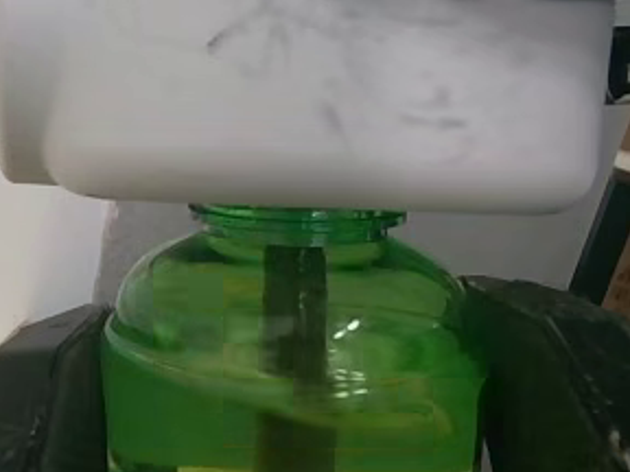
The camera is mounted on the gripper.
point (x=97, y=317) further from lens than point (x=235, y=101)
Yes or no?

yes

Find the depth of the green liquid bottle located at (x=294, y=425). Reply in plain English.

About 80 millimeters.

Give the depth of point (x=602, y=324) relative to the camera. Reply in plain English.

About 84 millimeters.

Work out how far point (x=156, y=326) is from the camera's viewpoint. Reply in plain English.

It's roughly 85 millimeters from the lens.

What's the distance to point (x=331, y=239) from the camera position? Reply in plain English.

Depth: 82 millimeters.

